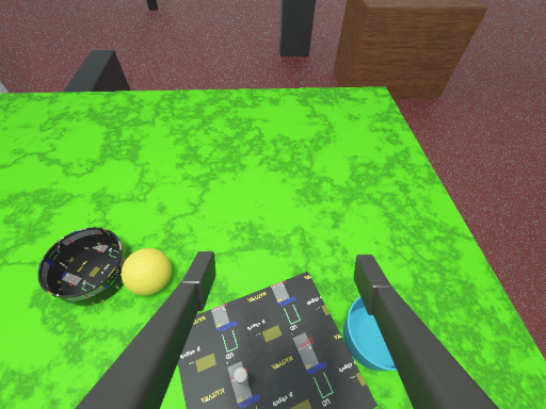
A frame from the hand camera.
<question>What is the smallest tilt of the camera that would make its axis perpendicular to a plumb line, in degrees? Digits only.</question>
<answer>53</answer>
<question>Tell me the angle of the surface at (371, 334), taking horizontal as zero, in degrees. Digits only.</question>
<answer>0</answer>
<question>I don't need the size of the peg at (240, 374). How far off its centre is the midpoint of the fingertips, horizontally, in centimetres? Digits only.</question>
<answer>4</answer>
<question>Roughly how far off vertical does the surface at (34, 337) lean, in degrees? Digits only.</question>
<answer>90</answer>
